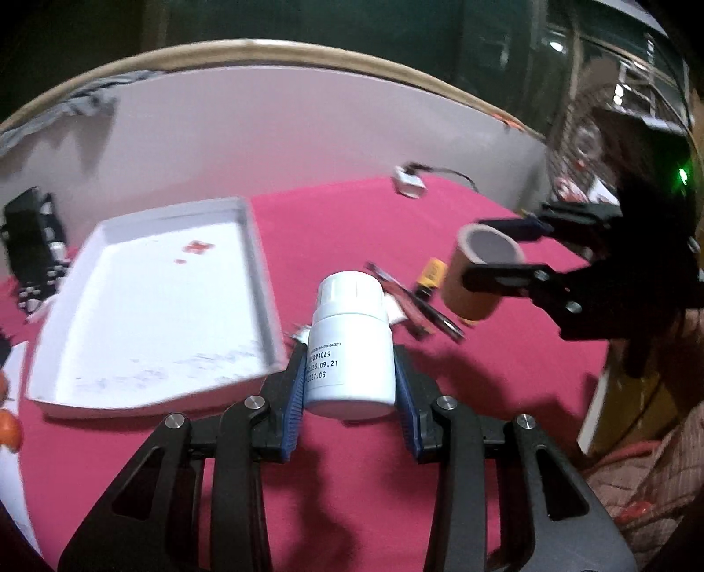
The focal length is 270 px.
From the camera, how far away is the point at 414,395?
7.9 cm

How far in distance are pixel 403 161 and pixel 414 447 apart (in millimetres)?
667

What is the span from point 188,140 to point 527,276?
45.2cm

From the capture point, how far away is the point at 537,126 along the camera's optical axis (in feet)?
3.844

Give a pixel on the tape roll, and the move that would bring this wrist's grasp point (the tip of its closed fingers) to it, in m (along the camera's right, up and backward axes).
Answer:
[460, 292], offset (0.070, 0.033, -0.028)

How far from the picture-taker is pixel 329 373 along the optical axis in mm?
86

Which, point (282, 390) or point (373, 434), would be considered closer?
point (282, 390)

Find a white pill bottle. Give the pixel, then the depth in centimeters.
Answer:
(349,347), 9.1 centimeters

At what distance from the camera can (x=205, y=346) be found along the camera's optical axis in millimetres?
213

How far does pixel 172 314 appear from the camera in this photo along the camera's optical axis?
0.759ft

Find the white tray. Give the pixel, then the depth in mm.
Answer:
(145, 303), 235 mm

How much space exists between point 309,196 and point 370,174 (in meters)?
0.184

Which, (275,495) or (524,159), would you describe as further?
(524,159)

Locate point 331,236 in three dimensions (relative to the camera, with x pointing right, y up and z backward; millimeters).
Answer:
(-23, 74, -378)

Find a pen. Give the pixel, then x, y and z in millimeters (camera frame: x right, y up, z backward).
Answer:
(435,315), at (90, -26, -271)

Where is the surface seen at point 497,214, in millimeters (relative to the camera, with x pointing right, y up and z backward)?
(344, 174, -542)

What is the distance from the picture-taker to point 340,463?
0.159 m

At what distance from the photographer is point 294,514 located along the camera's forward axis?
4.95 inches

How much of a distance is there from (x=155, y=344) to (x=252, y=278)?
0.126 meters

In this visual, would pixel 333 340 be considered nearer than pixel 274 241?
Yes

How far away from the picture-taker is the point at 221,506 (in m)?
0.039
